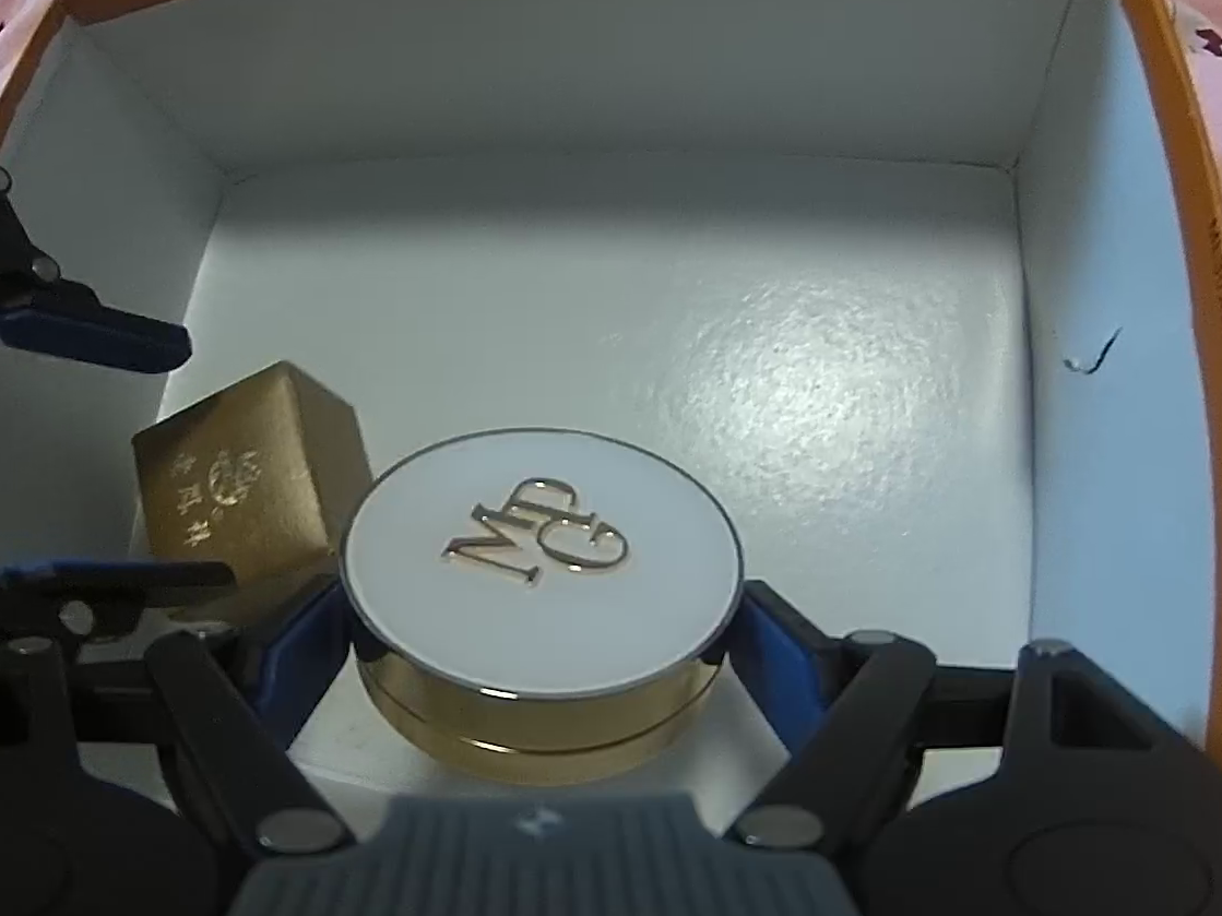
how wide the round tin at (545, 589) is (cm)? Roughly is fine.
6
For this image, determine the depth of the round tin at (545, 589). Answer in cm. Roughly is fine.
13
